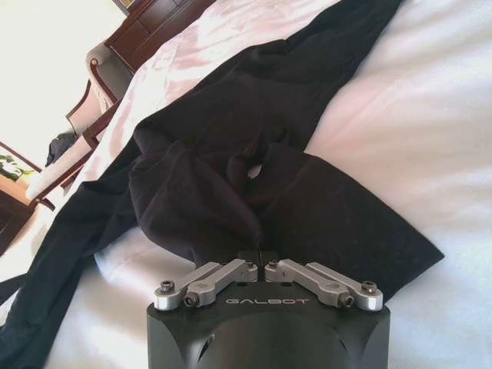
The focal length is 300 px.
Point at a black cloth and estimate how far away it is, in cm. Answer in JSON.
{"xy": [178, 184], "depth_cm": 26.0}
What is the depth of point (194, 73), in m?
0.682
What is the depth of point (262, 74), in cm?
42.5
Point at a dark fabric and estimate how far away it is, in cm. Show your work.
Location: (64, 141)
Edges: (47, 157), (72, 133)
Apparent size = sqrt((72 - 47)^2 + (157 - 133)^2) = 35 px
Physical size: about 41.7 cm
Distance from the camera = focal length * physical size / apparent size = 300 * 41.7 / 35 = 357.4 cm
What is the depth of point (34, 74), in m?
3.262
